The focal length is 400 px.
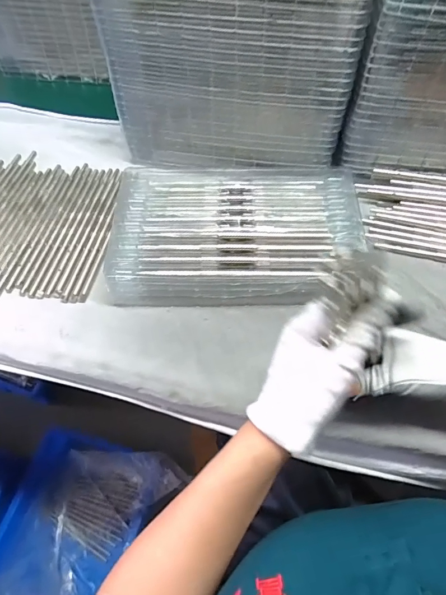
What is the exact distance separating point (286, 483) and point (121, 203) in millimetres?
362

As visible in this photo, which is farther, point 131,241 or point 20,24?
point 20,24

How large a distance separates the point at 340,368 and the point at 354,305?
0.138ft

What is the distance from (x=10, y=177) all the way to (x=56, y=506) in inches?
31.32

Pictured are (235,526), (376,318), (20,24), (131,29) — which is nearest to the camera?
(376,318)

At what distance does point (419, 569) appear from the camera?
0.714 ft

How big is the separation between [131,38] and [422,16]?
0.290 meters

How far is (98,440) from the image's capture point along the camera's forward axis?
1145 mm

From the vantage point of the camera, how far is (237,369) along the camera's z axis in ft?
1.336

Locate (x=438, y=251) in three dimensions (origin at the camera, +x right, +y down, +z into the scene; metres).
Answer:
(0.250, -0.053, 0.462)

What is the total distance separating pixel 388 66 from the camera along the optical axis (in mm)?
407

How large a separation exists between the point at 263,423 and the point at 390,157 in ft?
1.265

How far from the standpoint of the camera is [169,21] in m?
0.407

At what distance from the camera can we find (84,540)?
952 millimetres

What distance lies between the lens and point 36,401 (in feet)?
3.692

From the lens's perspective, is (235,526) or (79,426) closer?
(235,526)

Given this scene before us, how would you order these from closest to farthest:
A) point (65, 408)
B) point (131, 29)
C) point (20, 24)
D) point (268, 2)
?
point (268, 2)
point (131, 29)
point (20, 24)
point (65, 408)

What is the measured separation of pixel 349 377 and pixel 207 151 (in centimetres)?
38.3

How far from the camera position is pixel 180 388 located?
15.63 inches

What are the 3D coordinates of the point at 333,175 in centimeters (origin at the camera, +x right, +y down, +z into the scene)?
(13.8, -15.2, 49.7)

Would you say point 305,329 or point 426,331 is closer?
point 305,329

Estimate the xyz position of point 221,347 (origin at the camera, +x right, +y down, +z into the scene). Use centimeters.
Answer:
(-0.2, 5.3, 42.2)

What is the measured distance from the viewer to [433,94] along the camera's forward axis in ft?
1.372
